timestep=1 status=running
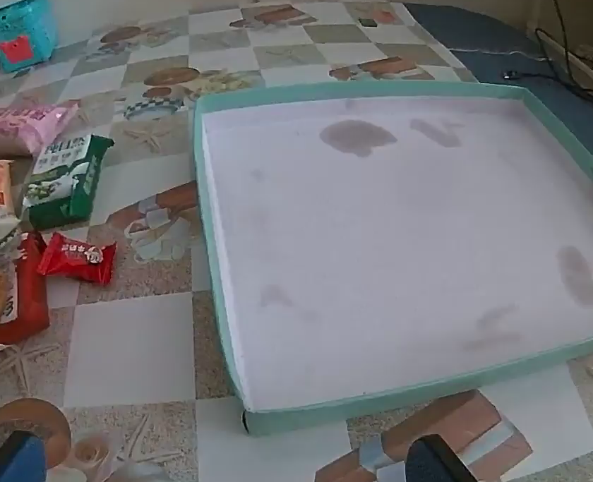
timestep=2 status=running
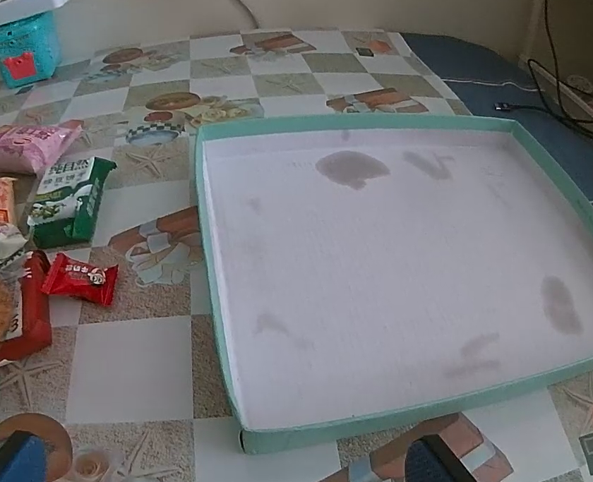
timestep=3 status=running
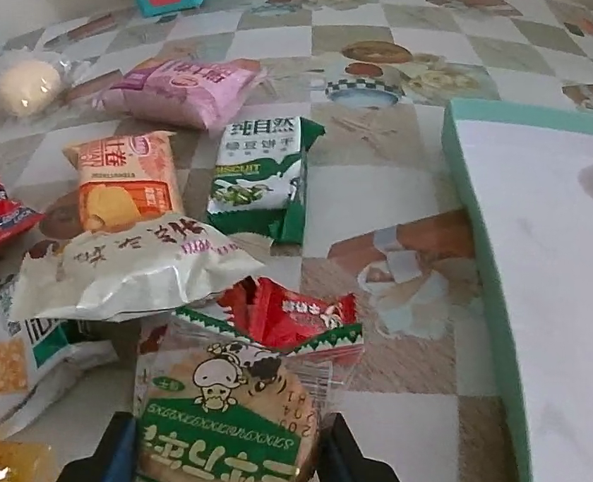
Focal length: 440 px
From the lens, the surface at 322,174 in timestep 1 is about 28.6 cm away.
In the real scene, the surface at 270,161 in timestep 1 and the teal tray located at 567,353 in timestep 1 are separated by 21.8 cm, point to point.
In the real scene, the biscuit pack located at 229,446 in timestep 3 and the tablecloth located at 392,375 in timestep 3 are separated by 8.6 cm, point to point.
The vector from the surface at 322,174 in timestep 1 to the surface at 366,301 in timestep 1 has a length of 10.0 cm.
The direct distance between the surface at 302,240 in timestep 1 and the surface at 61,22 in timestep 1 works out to 50.3 cm.
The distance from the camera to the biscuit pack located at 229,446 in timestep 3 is 9.4 cm.
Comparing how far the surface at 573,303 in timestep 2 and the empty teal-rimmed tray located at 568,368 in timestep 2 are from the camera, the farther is the surface at 573,303 in timestep 2.
